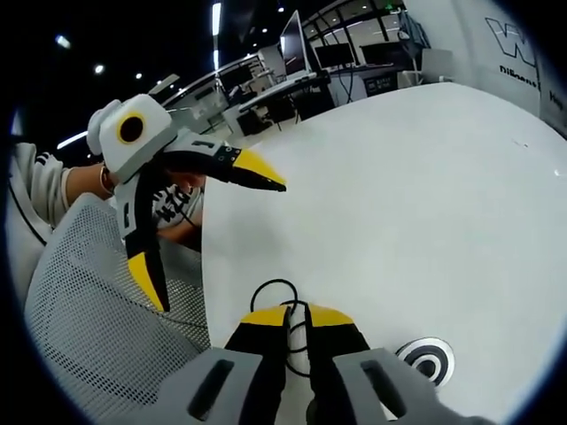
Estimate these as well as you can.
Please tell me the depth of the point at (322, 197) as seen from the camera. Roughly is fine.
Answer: 217 mm.
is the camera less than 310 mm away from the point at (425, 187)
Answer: Yes.
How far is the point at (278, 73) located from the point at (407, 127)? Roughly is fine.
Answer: 4809 mm.
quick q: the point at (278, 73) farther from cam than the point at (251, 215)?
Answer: Yes.
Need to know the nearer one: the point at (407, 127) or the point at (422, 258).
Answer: The point at (422, 258).
